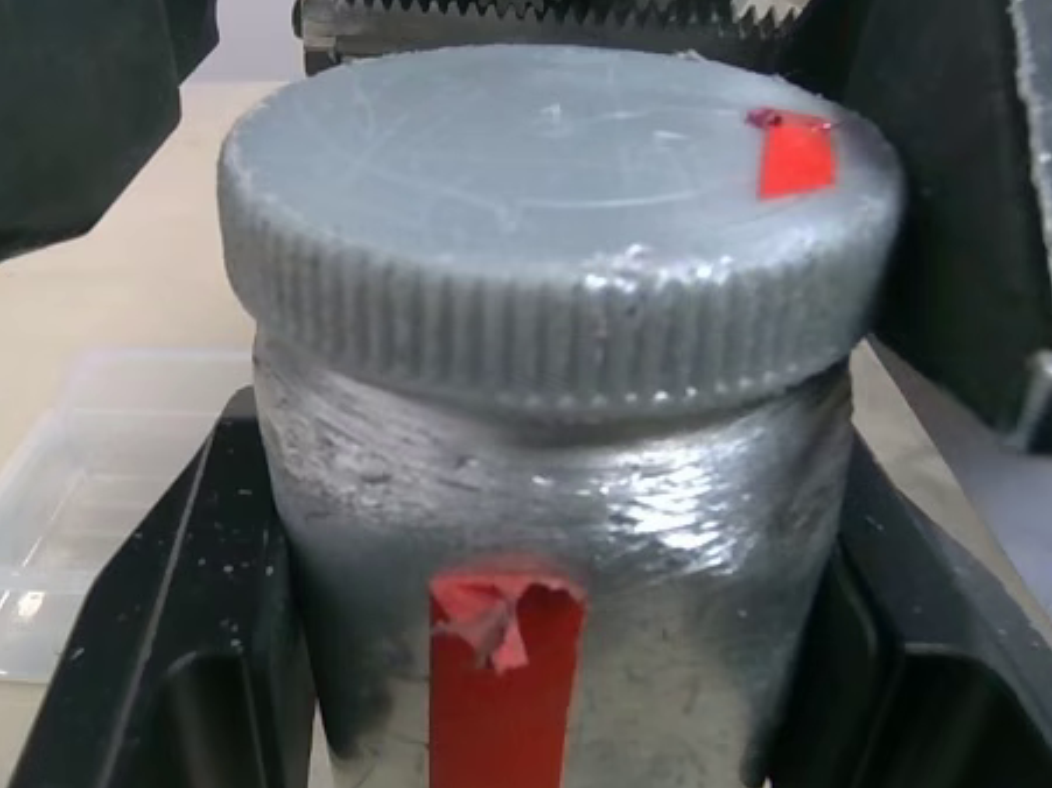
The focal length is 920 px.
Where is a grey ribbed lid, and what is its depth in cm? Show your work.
Pixel: (505, 227)
Edges: (222, 229), (894, 229)
Size in the image = 894 − 222 = 672 px
Physical size ≈ 4.2 cm
Depth = focal length × physical size ÷ size in the image = 920 × 4.2 ÷ 672 = 5.8 cm
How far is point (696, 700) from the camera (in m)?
0.063
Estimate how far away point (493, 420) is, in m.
0.054
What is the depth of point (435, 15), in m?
0.112
